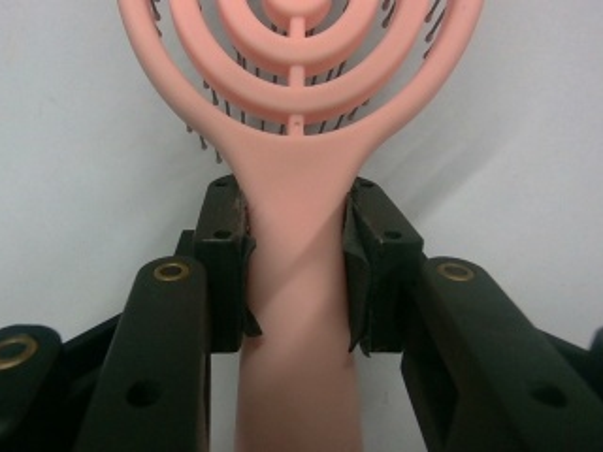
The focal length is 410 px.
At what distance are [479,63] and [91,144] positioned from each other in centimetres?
12.8

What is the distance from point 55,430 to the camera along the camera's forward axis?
55mm

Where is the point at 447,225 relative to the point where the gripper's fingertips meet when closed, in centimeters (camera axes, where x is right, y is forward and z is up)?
(4.3, 1.1, 0.2)

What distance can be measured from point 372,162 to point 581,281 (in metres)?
0.07

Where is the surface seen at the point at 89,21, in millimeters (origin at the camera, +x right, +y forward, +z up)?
(-76, 139, 73)

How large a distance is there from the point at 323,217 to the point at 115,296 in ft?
0.23

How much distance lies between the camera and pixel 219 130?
0.299ft

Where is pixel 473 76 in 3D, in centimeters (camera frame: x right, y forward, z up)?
(5.3, 13.3, 4.7)

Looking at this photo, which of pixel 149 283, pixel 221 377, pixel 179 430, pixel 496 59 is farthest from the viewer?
pixel 496 59

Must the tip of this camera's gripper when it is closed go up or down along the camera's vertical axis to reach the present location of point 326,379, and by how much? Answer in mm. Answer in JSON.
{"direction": "down", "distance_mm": 30}

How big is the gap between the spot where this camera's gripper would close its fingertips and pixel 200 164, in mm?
41

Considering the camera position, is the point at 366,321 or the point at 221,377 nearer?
the point at 366,321

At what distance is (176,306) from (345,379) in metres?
0.04

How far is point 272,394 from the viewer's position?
0.09m

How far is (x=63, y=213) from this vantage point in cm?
12.5

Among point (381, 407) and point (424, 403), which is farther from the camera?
point (381, 407)

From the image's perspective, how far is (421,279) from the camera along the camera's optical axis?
0.256 ft

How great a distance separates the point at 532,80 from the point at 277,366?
4.56 inches

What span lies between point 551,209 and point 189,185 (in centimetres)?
10.7

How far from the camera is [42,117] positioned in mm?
132

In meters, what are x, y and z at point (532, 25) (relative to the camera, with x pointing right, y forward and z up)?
(0.073, 0.136, 0.064)

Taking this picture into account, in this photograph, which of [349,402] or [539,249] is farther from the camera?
[539,249]

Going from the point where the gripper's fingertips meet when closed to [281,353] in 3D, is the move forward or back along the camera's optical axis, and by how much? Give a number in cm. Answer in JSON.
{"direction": "back", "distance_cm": 2.5}

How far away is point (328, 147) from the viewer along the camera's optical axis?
0.09 m

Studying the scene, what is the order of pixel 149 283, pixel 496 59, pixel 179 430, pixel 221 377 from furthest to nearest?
pixel 496 59, pixel 221 377, pixel 149 283, pixel 179 430

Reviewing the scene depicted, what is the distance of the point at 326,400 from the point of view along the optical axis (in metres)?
0.09

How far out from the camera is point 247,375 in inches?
3.48
